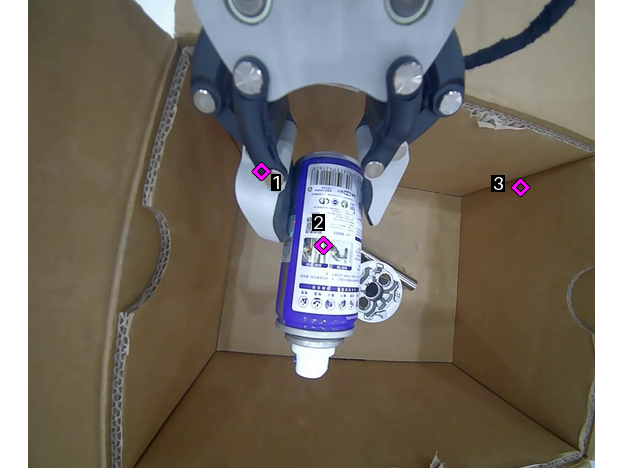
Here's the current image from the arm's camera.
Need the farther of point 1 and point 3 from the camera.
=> point 3
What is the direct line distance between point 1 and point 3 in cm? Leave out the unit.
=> 27.2
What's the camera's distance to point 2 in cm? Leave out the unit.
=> 9.8
